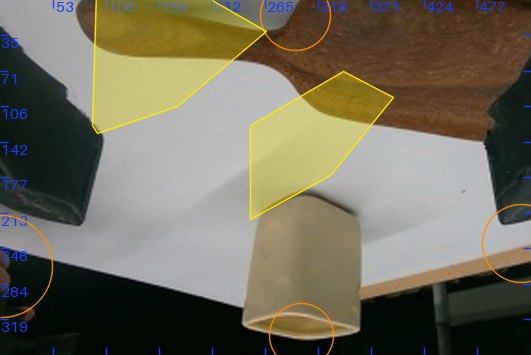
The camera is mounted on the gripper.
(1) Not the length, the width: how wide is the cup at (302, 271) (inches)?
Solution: roughly 3.9 inches
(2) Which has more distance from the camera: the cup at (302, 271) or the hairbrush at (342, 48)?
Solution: My answer is the cup.
